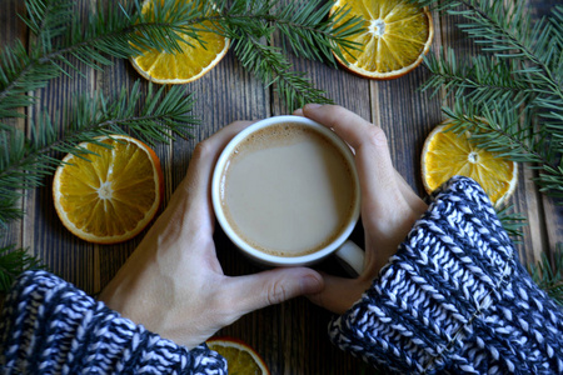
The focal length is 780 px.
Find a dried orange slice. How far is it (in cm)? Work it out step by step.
Position in the image: (109, 190)
Edge pixels: (63, 223), (157, 156)
Apparent size = √((157 − 63)² + (223 − 156)²) = 115 px
Physical size ≈ 7.3 cm
Distance from the camera = focal length × physical size / apparent size = 780 × 7.3 / 115 = 49.5 cm
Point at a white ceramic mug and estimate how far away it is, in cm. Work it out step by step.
Position in the image: (307, 259)
Edge pixels: (233, 138), (357, 273)
Apparent size = √((357 − 233)² + (273 − 138)²) = 183 px
Physical size ≈ 10.4 cm
Distance from the camera = focal length × physical size / apparent size = 780 × 10.4 / 183 = 44.3 cm
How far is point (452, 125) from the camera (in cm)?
51.2
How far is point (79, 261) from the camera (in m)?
0.497
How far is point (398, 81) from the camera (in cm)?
52.6
